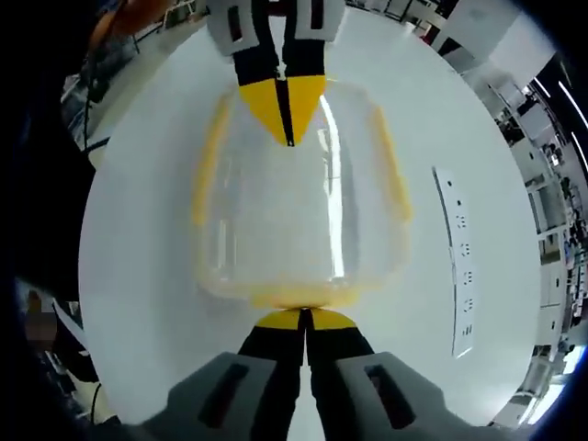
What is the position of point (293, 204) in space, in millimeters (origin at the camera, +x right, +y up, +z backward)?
(-12, 21, -205)

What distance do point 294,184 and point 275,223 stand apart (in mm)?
50

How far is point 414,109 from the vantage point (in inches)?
11.88

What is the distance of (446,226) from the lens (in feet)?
0.757

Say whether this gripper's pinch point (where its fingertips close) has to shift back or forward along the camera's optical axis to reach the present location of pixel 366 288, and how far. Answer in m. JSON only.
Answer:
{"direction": "forward", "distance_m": 0.063}

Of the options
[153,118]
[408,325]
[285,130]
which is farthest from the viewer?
[153,118]

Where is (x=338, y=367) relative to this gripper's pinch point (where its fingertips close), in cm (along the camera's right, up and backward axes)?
(0.1, 0.4, 7.4)

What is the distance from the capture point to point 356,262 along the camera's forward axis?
0.648 feet

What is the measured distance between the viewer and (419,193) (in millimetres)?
237

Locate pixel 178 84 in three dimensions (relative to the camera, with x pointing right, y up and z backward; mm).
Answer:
(-244, 271, -241)

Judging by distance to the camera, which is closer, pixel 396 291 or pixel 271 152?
pixel 396 291

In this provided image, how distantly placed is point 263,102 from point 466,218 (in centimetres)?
33.6

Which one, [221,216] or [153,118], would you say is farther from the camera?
[153,118]

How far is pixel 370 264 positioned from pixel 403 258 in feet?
0.153

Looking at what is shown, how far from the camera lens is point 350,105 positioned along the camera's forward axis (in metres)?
0.267

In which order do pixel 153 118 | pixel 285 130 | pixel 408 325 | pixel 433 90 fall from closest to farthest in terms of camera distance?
pixel 285 130 < pixel 408 325 < pixel 153 118 < pixel 433 90

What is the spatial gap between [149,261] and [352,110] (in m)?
0.348

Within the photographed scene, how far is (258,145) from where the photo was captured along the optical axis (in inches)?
8.66

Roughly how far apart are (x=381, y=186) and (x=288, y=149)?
0.125m

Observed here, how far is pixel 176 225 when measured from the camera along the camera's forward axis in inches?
7.06

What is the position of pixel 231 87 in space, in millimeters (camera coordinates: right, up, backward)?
(-120, 225, -247)

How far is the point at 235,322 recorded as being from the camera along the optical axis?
163 mm

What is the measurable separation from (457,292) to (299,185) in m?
0.268

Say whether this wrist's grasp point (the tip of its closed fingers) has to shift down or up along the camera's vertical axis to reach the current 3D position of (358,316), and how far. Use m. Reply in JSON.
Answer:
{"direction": "down", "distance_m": 0.042}

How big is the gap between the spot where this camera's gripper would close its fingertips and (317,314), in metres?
0.033

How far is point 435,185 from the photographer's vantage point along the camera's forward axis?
0.248m

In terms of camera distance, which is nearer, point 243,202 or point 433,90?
point 243,202
